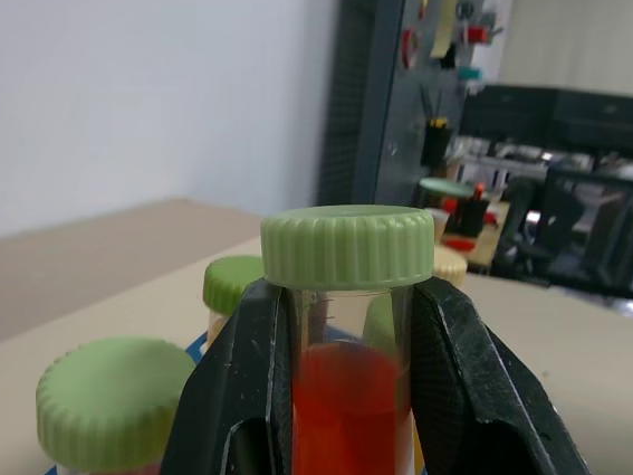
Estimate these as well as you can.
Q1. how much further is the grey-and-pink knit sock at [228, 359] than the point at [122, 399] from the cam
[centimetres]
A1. I don't see a grey-and-pink knit sock.

